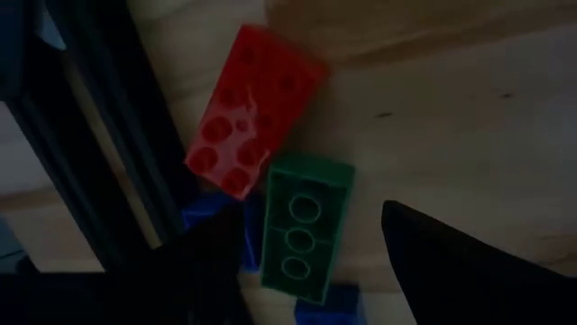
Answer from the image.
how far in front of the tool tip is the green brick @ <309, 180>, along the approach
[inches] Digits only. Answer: 0.3
